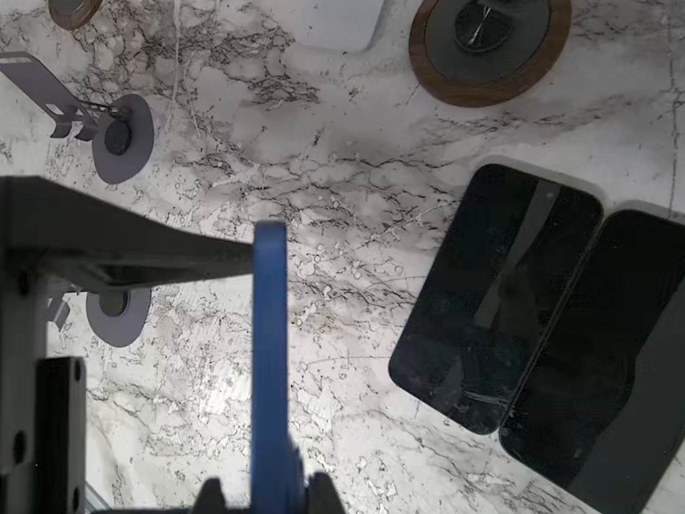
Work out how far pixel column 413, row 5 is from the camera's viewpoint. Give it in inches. It's roughly 13.1 inches from the lens.
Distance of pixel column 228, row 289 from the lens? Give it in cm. 36.1 centimetres from the camera.
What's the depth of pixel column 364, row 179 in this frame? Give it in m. Around 0.332 metres.
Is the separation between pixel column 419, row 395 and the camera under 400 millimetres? Yes
